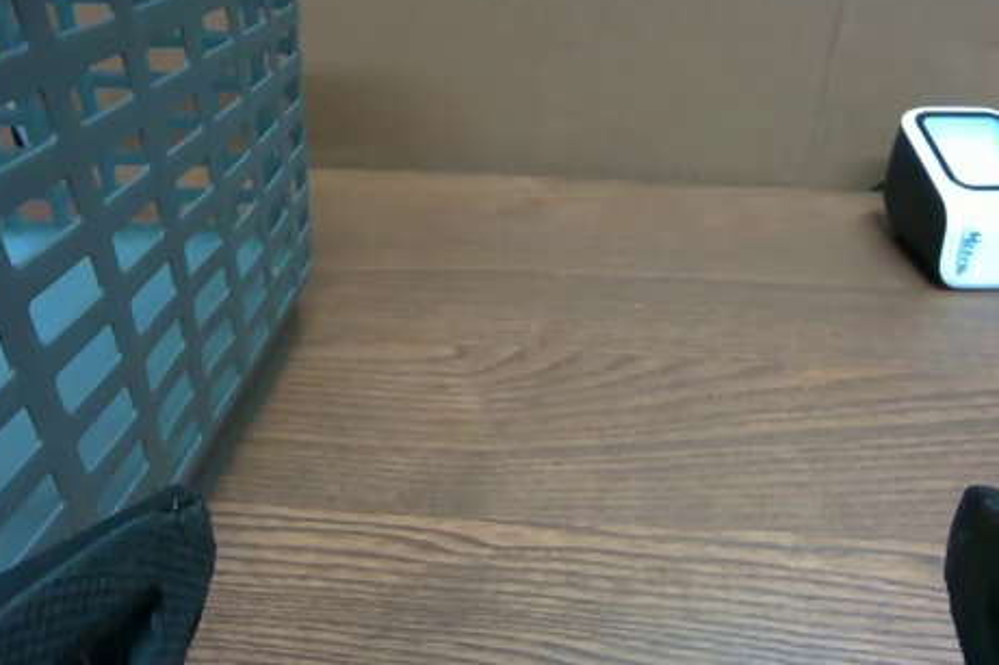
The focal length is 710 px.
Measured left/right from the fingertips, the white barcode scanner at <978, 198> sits 262mm to the right.
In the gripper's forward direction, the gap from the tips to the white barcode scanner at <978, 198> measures 354mm.
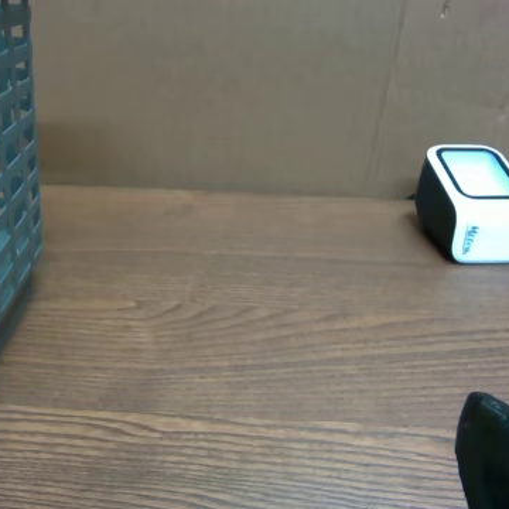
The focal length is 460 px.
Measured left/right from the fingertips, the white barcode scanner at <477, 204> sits 262mm to the right.
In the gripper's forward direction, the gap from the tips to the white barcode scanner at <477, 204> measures 354mm.
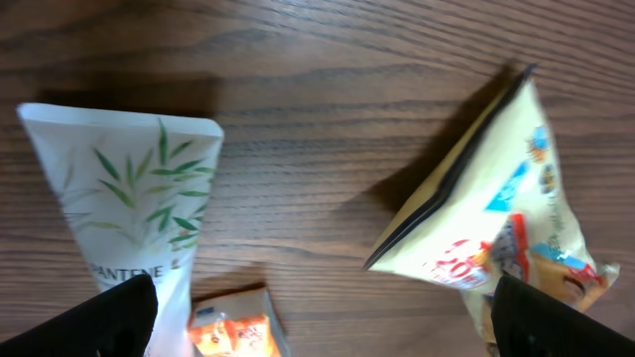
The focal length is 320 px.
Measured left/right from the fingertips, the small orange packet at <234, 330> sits 52mm to the left.
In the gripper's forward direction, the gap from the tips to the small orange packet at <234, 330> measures 67mm.
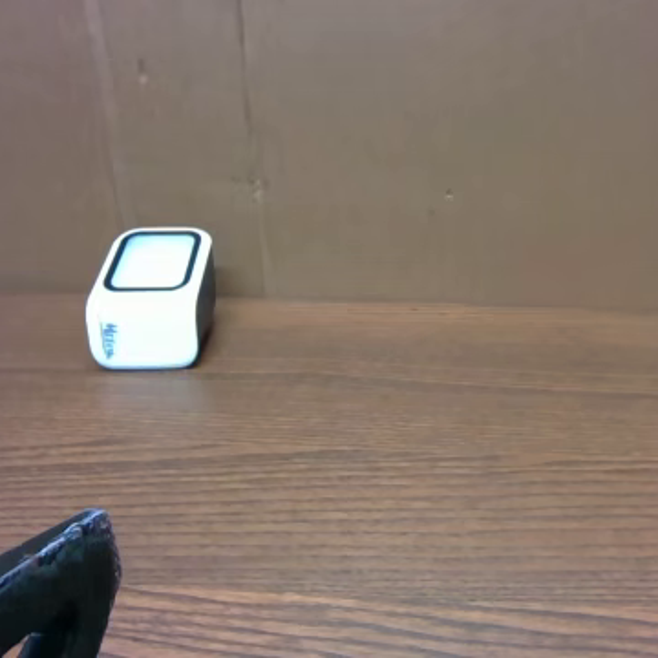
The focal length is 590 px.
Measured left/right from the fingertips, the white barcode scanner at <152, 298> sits 206mm to the left.
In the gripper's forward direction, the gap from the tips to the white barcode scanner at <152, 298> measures 377mm.
